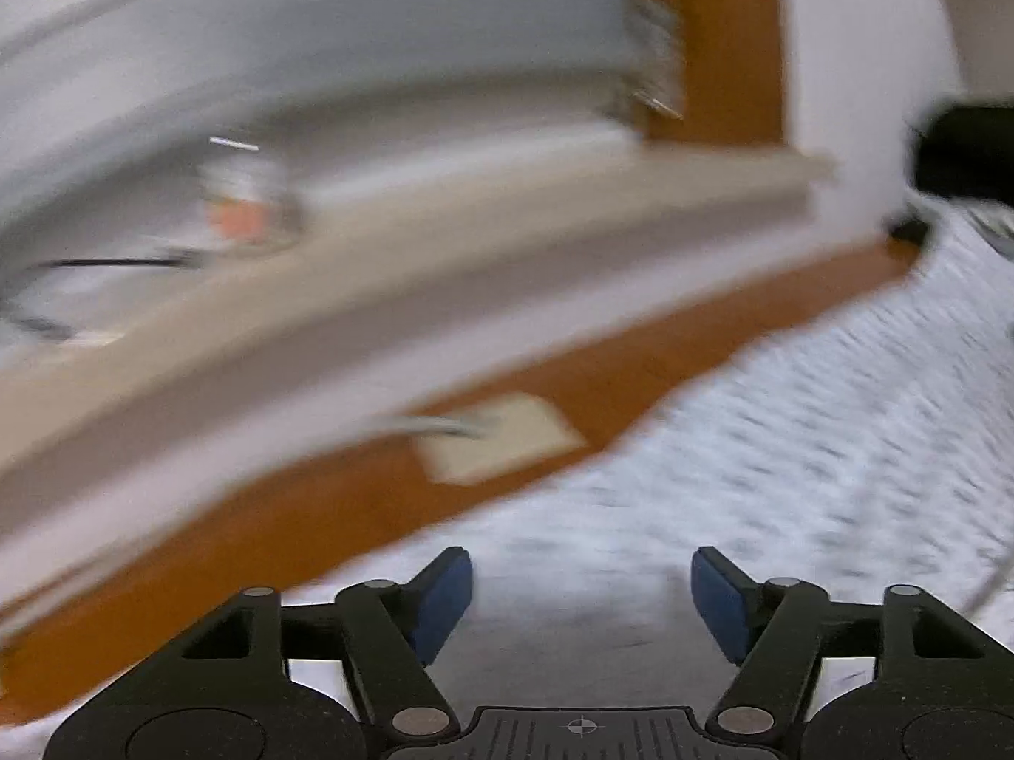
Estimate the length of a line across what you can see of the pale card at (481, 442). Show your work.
Real size ≈ 7.6 cm
Endpoints: (423, 463), (562, 414)
Size in pixels = √((562 − 423)² + (463 − 414)²) = 147 px
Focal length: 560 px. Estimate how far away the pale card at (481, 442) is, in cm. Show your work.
Depth = focal length × real size / size in pixels = 560 × 7.6 / 147 = 29.0 cm
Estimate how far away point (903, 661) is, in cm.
6.5
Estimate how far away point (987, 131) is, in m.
0.471
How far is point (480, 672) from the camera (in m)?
0.155
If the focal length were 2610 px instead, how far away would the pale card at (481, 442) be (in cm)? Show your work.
Depth = focal length × real size / size in pixels = 2610 × 7.6 / 147 = 134.9 cm
